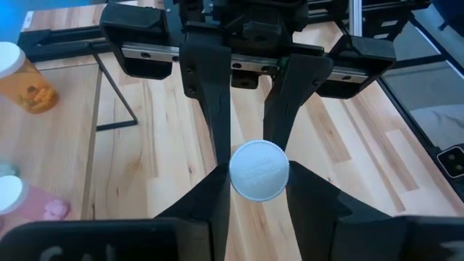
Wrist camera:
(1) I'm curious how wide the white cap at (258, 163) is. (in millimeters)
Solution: 25 millimetres
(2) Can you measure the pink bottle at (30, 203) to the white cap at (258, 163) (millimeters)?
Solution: 183 millimetres
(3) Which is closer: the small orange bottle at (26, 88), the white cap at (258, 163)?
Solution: the white cap
